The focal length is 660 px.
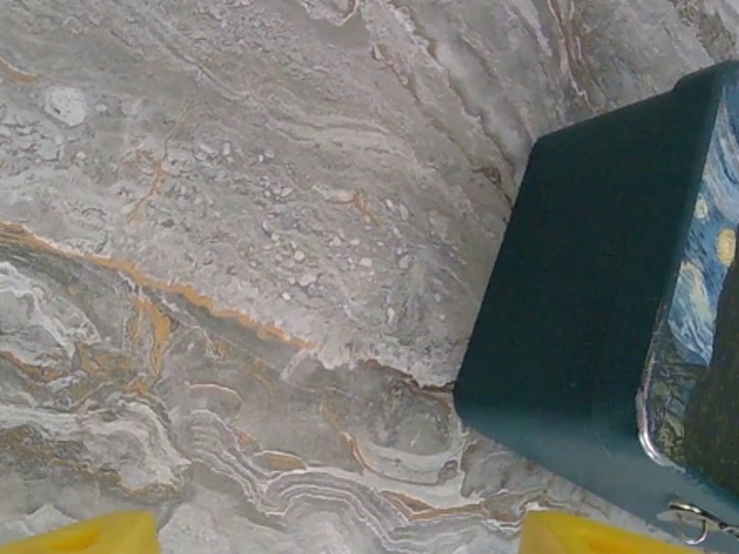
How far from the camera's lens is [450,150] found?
24.1cm

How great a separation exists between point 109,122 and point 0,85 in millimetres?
27

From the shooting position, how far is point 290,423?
19.4 cm

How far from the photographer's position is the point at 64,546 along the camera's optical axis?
0.076 meters

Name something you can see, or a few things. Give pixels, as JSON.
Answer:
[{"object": "small metal latch", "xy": [701, 524]}]

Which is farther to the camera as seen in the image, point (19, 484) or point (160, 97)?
point (160, 97)

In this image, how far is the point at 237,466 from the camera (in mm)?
183

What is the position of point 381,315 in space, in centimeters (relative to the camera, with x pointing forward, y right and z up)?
(21.7, 0.4, -1.3)

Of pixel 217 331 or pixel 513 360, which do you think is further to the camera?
pixel 513 360

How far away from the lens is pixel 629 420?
171mm

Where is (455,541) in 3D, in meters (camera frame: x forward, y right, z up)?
(0.225, 0.030, -0.092)

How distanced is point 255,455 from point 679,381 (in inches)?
4.67

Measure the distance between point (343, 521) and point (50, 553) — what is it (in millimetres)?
138

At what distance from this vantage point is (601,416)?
177 mm

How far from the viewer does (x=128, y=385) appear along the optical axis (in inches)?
6.64

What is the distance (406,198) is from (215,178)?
0.069m

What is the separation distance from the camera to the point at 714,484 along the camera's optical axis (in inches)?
7.19

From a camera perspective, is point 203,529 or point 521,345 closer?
point 203,529
